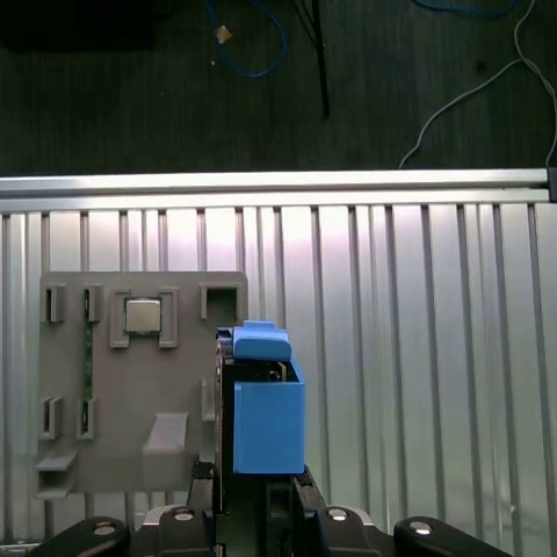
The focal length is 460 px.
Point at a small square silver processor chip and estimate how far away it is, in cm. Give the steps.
Pixel: (140, 310)
Endpoints: (125, 316), (160, 316)
Size in pixels = 160 − 125 = 35 px
Real size ≈ 3.3 cm
Distance from the camera = focal length × real size / size in pixels = 460 × 3.3 / 35 = 43.4 cm
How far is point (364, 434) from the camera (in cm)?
46.6
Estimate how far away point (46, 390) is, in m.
0.443
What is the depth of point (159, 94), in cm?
130.1
